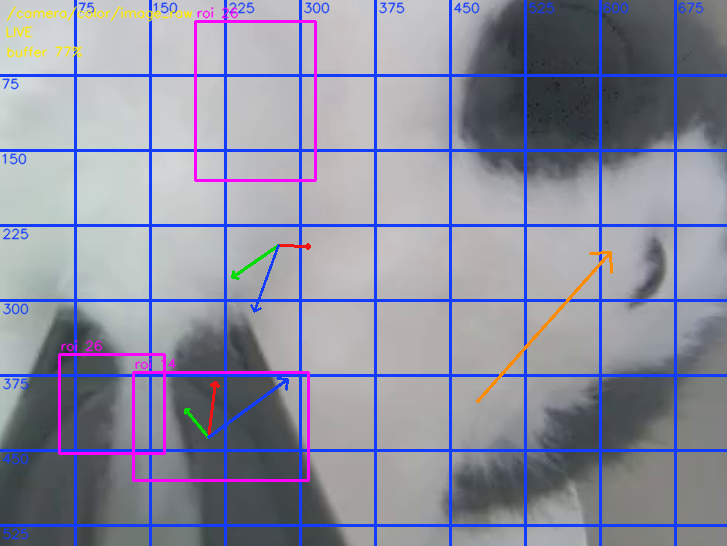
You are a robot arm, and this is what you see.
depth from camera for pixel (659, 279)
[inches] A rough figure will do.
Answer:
6 in
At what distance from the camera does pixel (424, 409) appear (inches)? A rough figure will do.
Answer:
5 in
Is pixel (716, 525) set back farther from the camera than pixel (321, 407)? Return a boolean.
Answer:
True
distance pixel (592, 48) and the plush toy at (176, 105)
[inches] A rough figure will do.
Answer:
3 in
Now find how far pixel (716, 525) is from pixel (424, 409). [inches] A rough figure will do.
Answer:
17 in
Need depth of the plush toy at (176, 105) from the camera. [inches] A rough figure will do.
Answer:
4 in
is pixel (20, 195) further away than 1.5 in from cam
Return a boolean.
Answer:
True
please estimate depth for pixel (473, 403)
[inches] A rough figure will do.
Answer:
5 in
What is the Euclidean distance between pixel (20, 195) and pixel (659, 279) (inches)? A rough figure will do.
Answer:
4 in
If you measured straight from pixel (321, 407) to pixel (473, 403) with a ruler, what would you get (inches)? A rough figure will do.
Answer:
1 in
